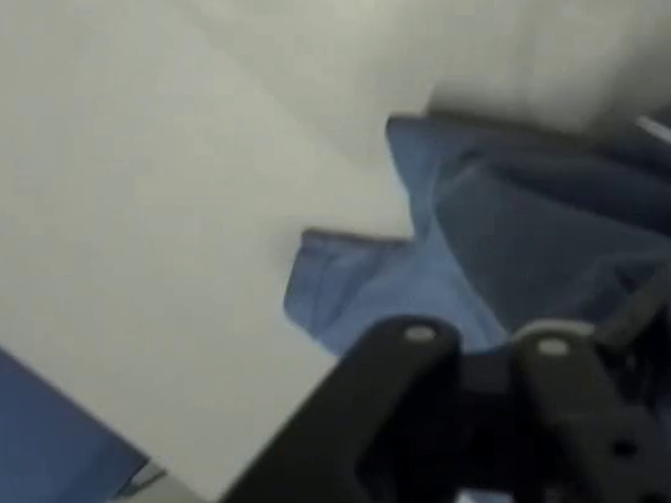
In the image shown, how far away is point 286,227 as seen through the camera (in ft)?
1.439

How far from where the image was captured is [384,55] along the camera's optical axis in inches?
13.31

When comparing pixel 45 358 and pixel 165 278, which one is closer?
pixel 165 278

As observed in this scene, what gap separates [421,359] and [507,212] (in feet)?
0.540

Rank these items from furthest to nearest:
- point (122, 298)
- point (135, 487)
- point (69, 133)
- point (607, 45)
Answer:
1. point (135, 487)
2. point (122, 298)
3. point (69, 133)
4. point (607, 45)

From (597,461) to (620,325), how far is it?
0.131 feet

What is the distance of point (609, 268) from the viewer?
0.801ft

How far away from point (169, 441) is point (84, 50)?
0.316m

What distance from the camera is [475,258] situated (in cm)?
27.7

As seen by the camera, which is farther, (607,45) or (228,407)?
(228,407)

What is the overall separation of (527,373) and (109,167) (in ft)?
1.317

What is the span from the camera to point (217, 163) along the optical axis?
43.7cm

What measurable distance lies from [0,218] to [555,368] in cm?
52.4

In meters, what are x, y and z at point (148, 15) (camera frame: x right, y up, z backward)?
(-0.077, 0.099, -0.399)

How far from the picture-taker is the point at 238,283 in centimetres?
49.3

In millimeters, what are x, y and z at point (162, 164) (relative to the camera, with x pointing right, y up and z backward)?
(-81, 43, -462)

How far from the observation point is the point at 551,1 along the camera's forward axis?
0.282 meters

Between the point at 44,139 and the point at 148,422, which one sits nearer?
the point at 44,139

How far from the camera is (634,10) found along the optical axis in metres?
0.267

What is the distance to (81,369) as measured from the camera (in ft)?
2.197

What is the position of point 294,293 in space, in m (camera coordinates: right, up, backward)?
(-0.017, -0.019, -0.431)

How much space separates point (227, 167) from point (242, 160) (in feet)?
0.038

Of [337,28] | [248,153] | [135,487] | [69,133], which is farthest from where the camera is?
[135,487]
